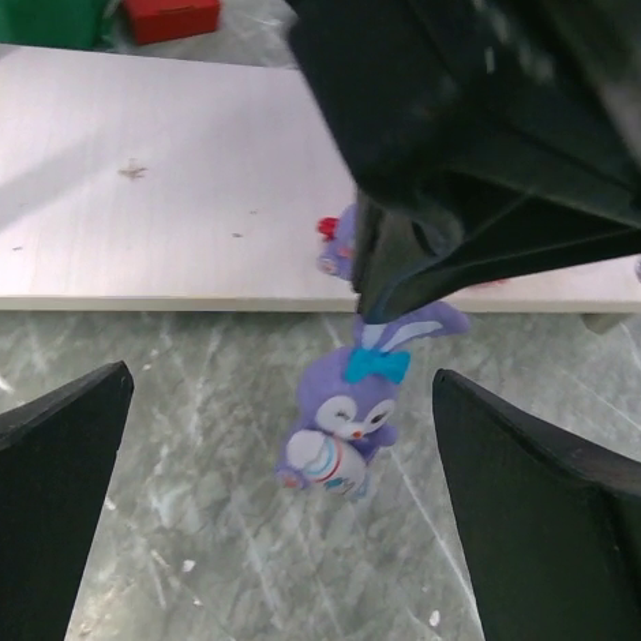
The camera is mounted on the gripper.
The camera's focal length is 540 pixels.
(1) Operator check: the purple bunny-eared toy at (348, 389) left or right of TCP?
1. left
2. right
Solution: 2
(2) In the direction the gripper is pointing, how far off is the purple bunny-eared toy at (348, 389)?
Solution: 1.3 centimeters
